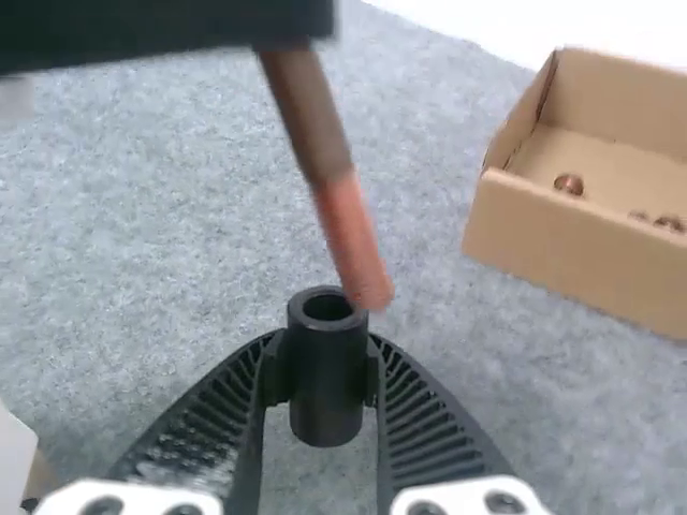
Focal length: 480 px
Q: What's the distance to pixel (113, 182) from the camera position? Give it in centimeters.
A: 35.4
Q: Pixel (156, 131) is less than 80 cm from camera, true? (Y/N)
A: Y
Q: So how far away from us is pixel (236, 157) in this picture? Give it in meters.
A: 0.379
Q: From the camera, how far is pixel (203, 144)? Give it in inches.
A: 15.3
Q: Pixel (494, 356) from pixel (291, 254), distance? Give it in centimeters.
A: 14.0
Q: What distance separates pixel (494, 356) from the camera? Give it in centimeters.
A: 27.2
